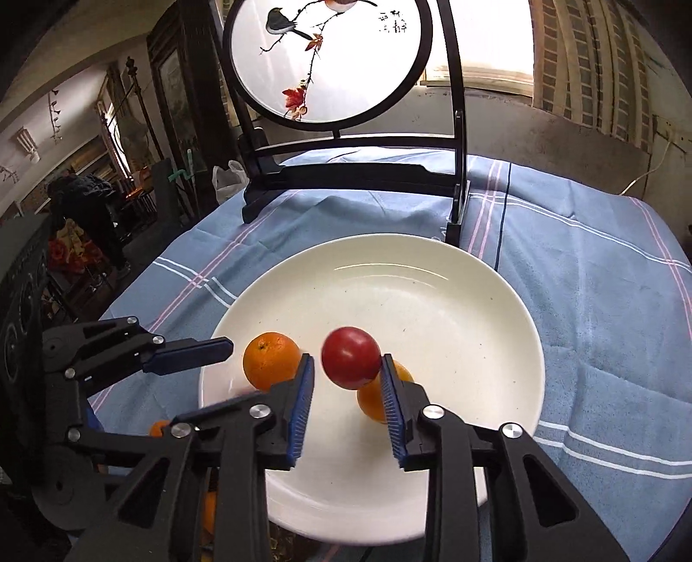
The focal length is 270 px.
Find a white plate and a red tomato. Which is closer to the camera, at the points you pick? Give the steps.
White plate: pixel (433, 307), depth: about 22.3 cm
Red tomato: pixel (351, 359), depth: about 10.7 cm
Comparison: 10.7 < 22.3
Answer: red tomato
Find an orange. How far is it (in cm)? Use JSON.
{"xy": [272, 356], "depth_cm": 17.5}
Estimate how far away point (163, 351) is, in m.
0.123
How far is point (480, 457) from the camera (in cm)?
6.0
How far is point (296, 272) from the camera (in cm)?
26.1
